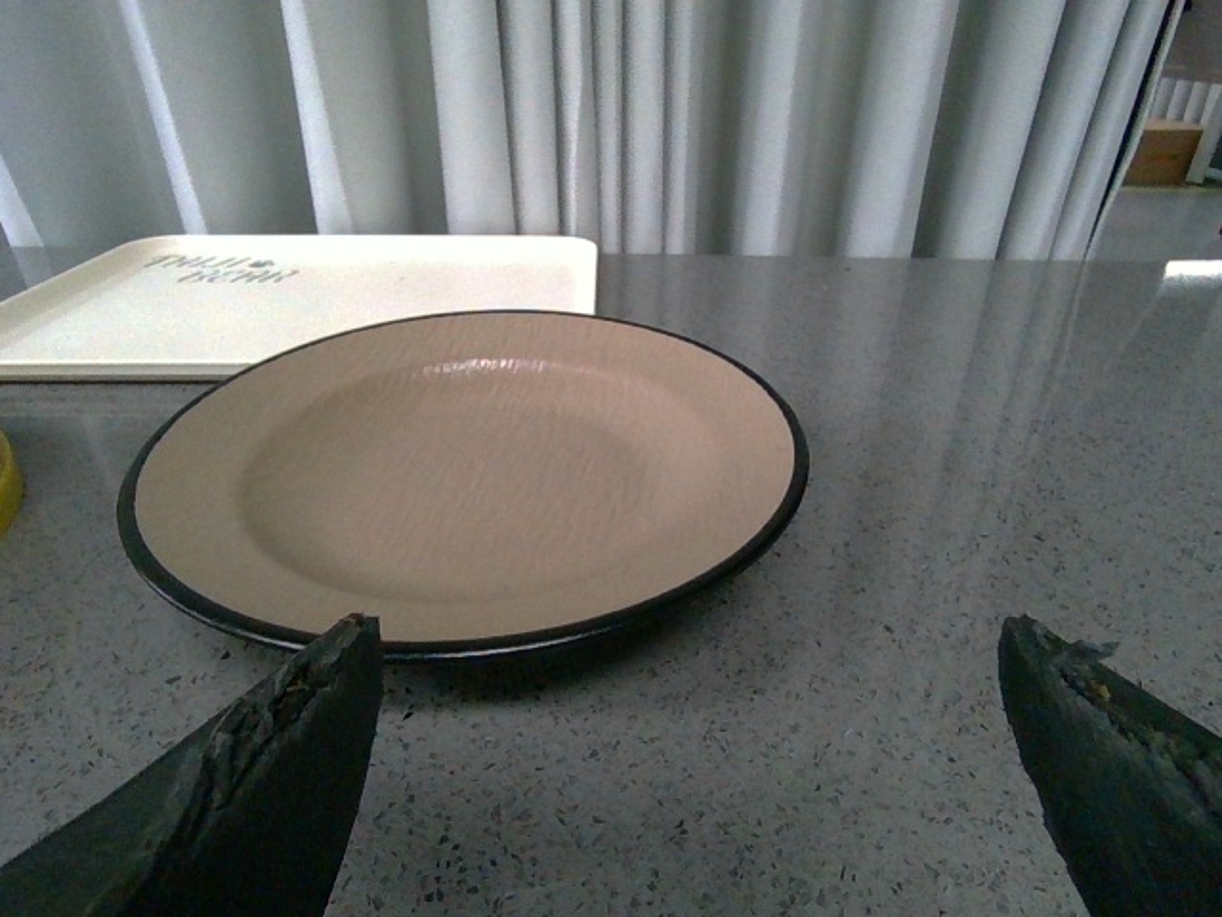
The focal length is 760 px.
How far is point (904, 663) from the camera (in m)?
0.237
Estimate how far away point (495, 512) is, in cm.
27.8
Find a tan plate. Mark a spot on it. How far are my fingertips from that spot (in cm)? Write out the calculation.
Where the fingertips would meet: at (671, 638), depth ≈ 10.0 cm
Tan plate: at (493, 482), depth ≈ 29.5 cm
Ahead = object depth − fingertip depth = 29.5 − 10.0 = 19.5 cm
Right of the fingertips ≈ -5.3 cm
Down from the fingertips ≈ -1.7 cm
Distance = √(ahead² + right² + down²) = √(19.5² + (-5.3)² + (-1.7)²) = 20.3 cm
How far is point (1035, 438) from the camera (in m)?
0.371
